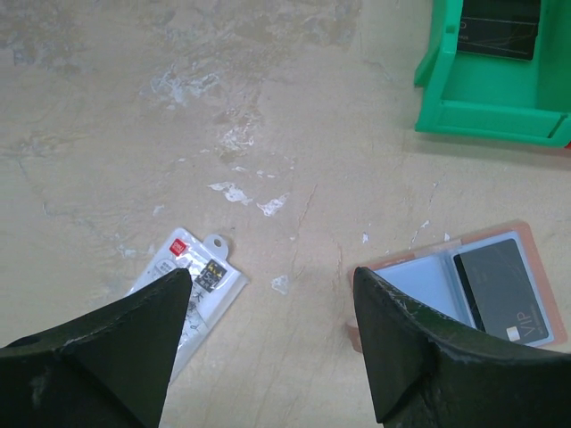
Would it be wrong to say the gripper is to the left of the dark card seen at (x=502, y=290) in the wrist camera image?
no
If the gripper must move toward the black card seen at (x=500, y=22), should it shift left or right in the camera image?
right
